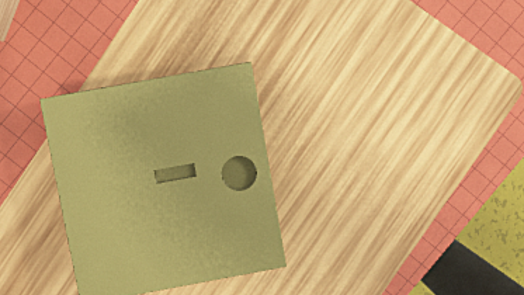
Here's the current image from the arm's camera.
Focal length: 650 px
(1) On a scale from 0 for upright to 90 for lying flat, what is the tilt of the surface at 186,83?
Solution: 90°.
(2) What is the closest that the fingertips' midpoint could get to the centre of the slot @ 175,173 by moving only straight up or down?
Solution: 2 cm.
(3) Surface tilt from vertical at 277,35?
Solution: 90°.
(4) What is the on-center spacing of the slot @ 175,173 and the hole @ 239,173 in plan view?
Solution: 4 cm.
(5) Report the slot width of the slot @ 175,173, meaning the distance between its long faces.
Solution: 1 cm.
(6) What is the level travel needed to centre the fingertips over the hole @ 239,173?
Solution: 3 cm.
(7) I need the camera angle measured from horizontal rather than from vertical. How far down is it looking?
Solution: 81°.
